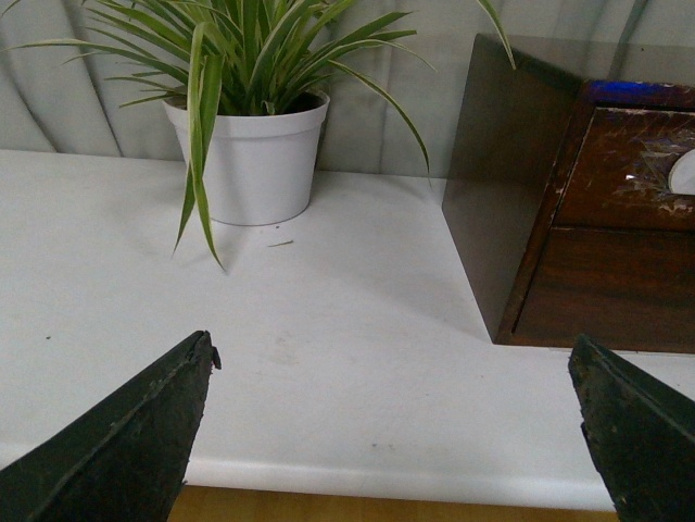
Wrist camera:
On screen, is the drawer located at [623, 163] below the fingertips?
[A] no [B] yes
A
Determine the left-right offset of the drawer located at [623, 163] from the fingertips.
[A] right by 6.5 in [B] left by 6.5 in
A
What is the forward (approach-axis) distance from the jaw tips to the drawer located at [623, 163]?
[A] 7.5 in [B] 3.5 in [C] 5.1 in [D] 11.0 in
A
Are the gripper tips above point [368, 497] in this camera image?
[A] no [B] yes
B
